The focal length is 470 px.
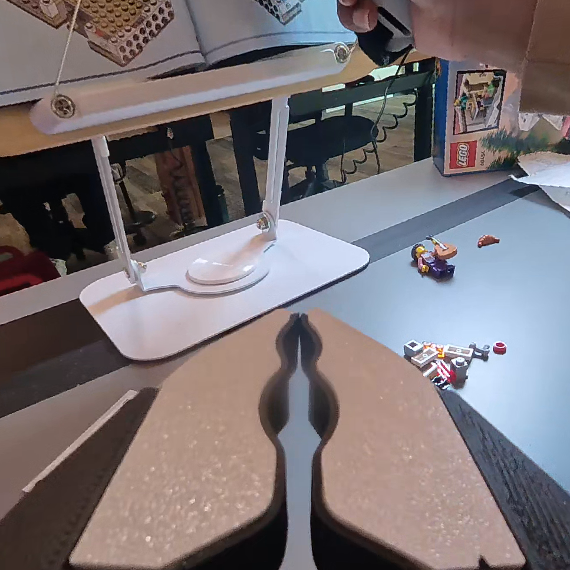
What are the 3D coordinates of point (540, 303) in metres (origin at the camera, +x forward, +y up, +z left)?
(0.327, -0.015, -0.180)

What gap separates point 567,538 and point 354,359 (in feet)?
0.168

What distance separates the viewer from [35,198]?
1898 millimetres

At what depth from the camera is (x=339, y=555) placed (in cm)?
6.6

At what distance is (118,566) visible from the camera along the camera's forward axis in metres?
0.060

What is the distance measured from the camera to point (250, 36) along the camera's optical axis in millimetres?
312

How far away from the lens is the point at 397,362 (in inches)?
4.02

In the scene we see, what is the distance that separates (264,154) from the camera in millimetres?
2111

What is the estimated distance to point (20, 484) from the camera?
0.801 feet

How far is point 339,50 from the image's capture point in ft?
1.169

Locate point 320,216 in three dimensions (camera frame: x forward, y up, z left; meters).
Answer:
(0.536, 0.071, -0.041)

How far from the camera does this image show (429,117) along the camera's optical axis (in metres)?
2.156

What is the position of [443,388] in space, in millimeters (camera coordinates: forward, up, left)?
(263, -61, -91)
